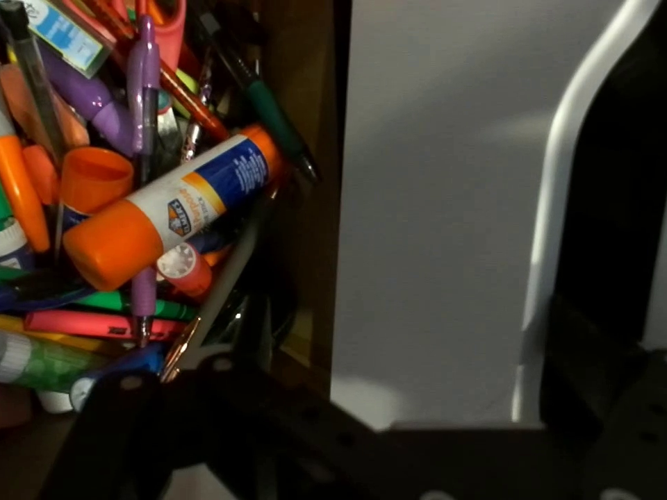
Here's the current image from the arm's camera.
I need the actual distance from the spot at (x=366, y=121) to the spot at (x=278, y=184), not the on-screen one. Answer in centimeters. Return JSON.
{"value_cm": 6.6}
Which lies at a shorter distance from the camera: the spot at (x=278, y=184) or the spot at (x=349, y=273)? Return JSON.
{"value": "spot at (x=349, y=273)"}
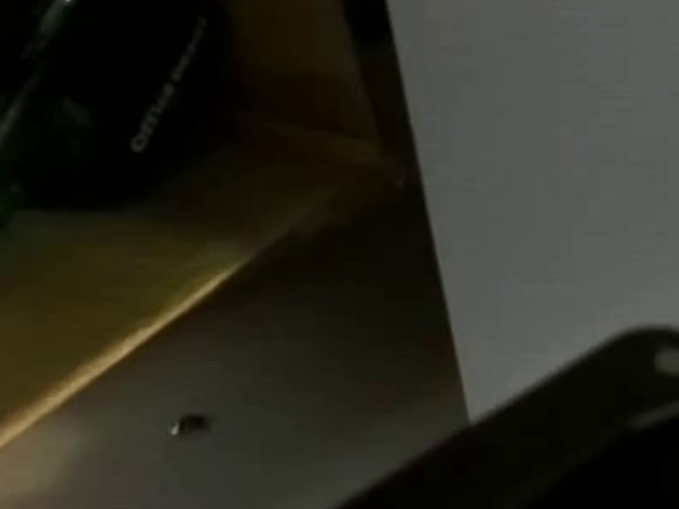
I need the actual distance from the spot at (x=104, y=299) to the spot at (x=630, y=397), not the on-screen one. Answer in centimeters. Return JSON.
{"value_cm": 14.7}
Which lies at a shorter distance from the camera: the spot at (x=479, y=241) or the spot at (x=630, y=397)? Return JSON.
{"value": "spot at (x=630, y=397)"}
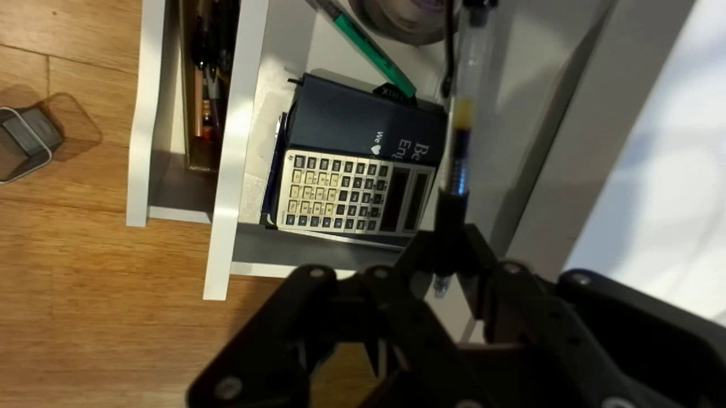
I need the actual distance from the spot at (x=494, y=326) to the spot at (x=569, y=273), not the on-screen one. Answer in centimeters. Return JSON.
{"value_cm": 2.8}
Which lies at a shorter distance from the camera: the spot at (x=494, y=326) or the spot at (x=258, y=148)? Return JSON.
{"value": "spot at (x=494, y=326)"}
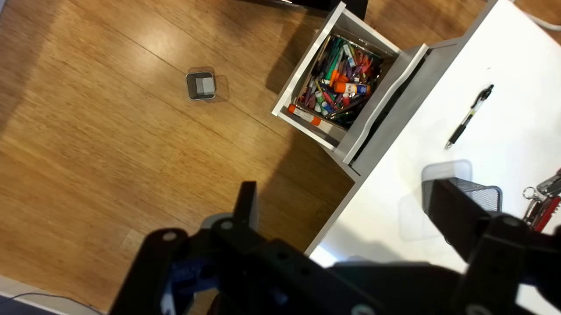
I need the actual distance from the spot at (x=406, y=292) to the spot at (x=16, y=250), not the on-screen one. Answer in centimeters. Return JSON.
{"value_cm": 174.6}
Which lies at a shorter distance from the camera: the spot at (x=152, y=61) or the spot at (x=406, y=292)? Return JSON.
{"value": "spot at (x=406, y=292)"}
